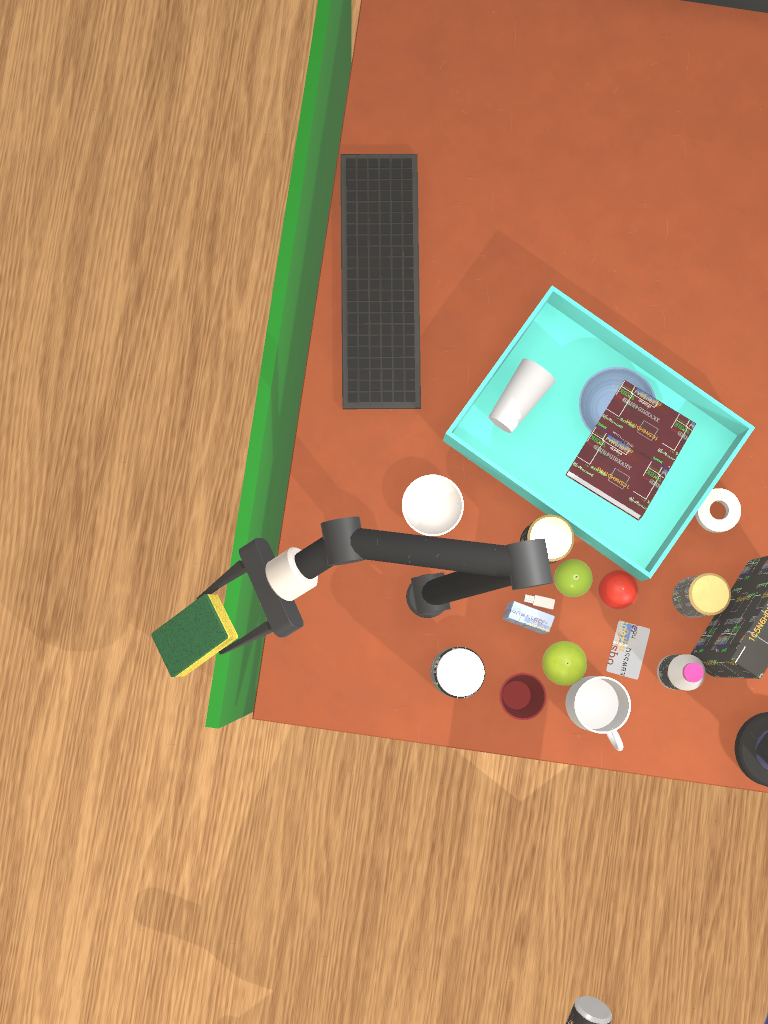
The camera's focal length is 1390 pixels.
**Question:** What's the distance to the jar seen at (457,672) from the camera position? In cm, please. Don't use digits.
**Answer:** two hundred thirteen centimetres

**Question:** Along the camera's viewing axis, how much farther is pixel (600,781) than pixel (372,365)? In cm, please. Don't use digits.
**Answer:** seventy-five centimetres

**Question:** pixel (539,859) further from lens than the bottle seen at (681,672)
Return a boolean.
**Answer:** true

**Question:** Tell me how far it is between the can seen at (701,595) and the jar seen at (457,672). In cm, please. Don't use digits.
**Answer:** forty centimetres

**Question:** How distant is the box seen at (528,617) from pixel (298,541)? In cm, please. Don't use digits.
**Answer:** forty centimetres

**Question:** I want the one farther from the camera, pixel (298,541) or pixel (268,54).
**Answer:** pixel (268,54)

**Question:** Let me know how far beyond the box seen at (528,617) pixel (229,545) sits along the viewing direction. In cm, please. Don't use digits.
**Answer:** ninety centimetres

